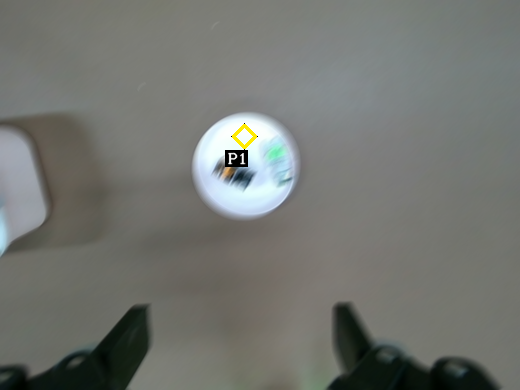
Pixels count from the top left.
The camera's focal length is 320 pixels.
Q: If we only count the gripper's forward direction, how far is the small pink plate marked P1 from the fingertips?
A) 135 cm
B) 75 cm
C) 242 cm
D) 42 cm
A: D) 42 cm
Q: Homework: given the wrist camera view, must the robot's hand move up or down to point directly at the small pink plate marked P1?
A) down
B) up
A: B) up
